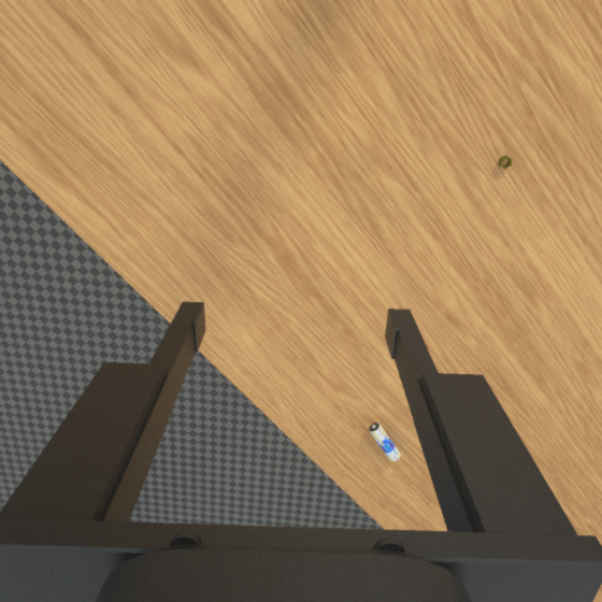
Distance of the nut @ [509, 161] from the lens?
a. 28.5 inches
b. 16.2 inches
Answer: b. 16.2 inches
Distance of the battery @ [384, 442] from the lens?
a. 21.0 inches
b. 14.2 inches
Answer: a. 21.0 inches
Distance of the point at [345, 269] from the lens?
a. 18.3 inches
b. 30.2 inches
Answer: a. 18.3 inches
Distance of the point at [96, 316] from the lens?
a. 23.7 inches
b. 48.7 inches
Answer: b. 48.7 inches
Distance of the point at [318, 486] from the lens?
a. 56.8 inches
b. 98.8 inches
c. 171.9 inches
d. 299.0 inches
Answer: a. 56.8 inches
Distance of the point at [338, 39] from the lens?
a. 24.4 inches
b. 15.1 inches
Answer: b. 15.1 inches
